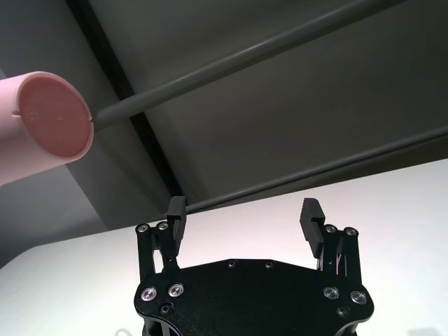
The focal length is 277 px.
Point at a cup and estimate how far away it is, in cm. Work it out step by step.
Location: (42, 133)
Opposite edges: (47, 72), (47, 170)
Size in pixels = 170 - 72 = 98 px
Real size: about 5.6 cm
Depth = focal length * real size / size in pixels = 277 * 5.6 / 98 = 15.8 cm
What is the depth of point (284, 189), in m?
0.98
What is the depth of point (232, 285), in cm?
10.8
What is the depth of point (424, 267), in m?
0.26
